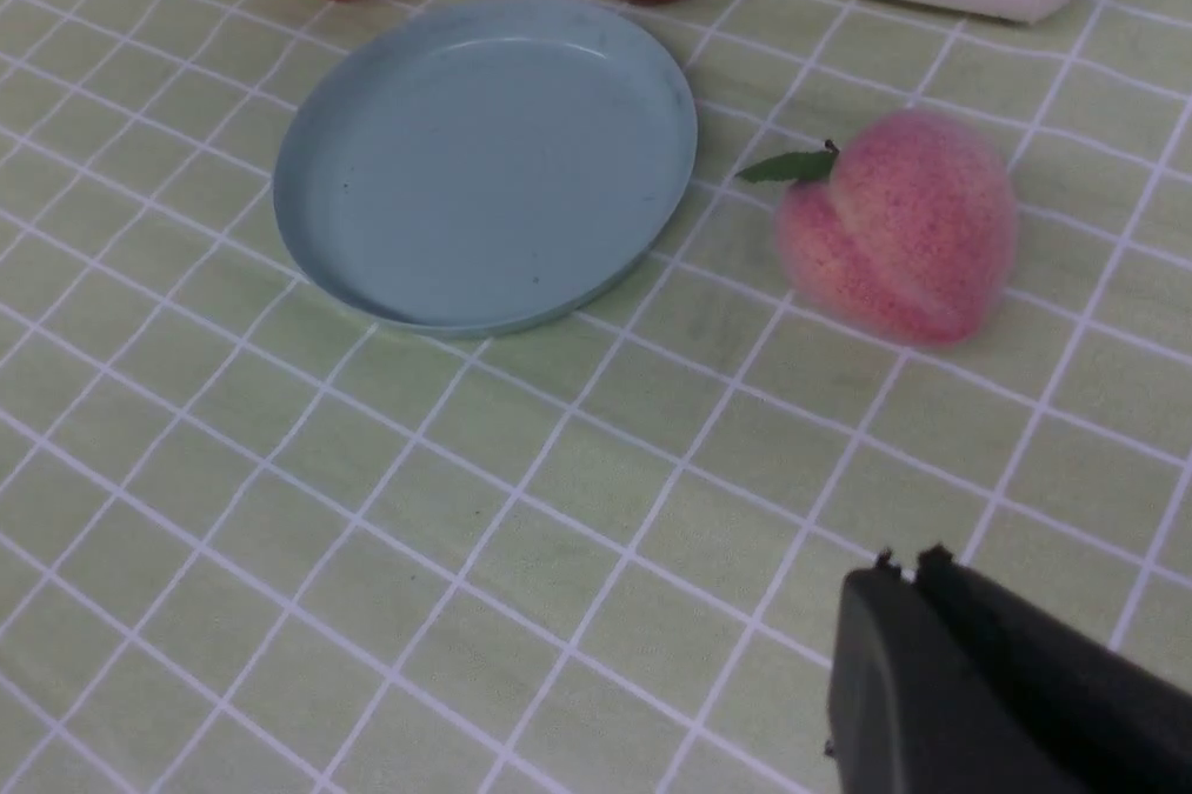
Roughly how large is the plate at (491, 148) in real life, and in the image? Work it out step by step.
Real size ≈ 18.5 cm
Edges: (276, 220), (695, 115)
Size in pixels = √((695 - 276)² + (220 - 115)²) = 432 px
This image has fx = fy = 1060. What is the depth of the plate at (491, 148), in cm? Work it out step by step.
Distance from the camera = focal length × real size / size in pixels = 1060 × 18.5 / 432 = 45.4 cm
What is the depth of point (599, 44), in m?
0.488
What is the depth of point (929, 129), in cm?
35.0
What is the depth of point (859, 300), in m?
0.360
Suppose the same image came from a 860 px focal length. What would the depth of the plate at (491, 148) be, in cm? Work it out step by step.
Distance from the camera = focal length × real size / size in pixels = 860 × 18.5 / 432 = 36.8 cm
